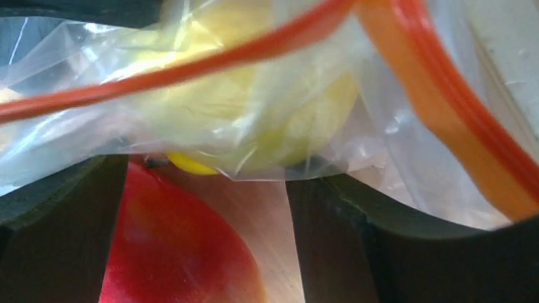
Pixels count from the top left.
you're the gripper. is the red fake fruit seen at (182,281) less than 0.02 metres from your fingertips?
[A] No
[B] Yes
A
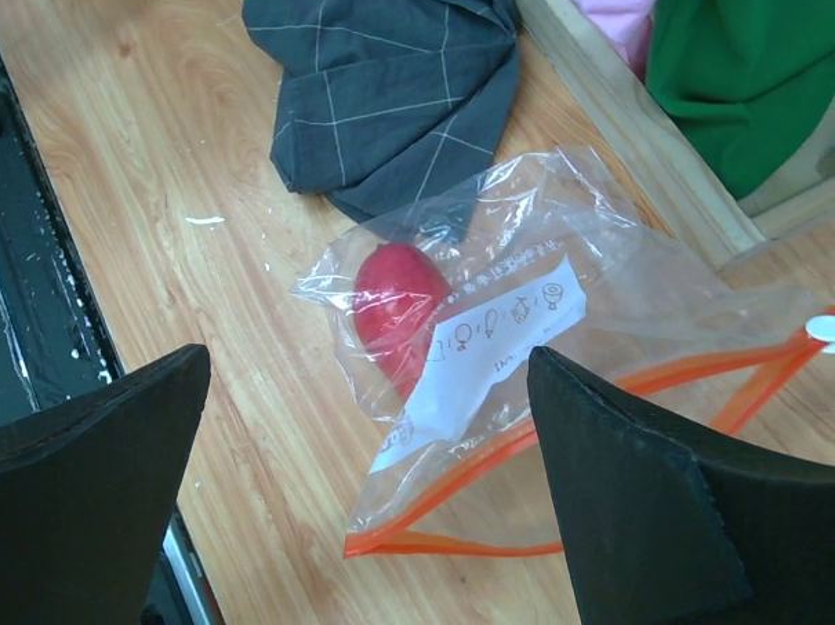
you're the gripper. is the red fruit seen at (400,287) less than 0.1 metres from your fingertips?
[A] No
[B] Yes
A
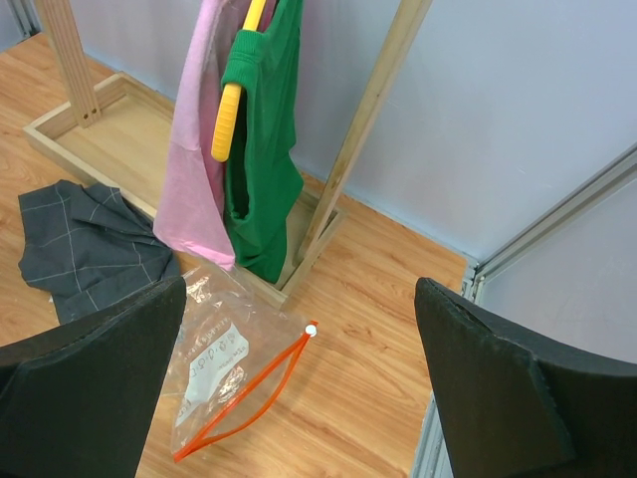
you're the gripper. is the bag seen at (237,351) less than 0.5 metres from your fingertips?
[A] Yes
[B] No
A
